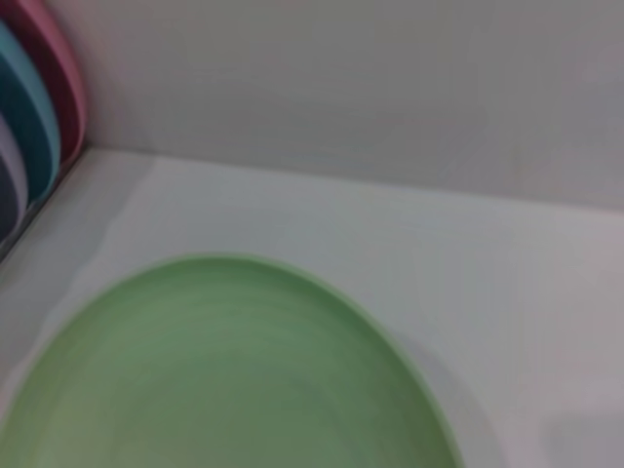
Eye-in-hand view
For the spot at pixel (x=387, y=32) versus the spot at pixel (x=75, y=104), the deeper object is the spot at pixel (x=75, y=104).
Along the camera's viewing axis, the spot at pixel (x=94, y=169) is 17.3 inches out.
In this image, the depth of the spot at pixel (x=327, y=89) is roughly 13.9 inches.
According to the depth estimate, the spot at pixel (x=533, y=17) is 11.4 inches from the camera.
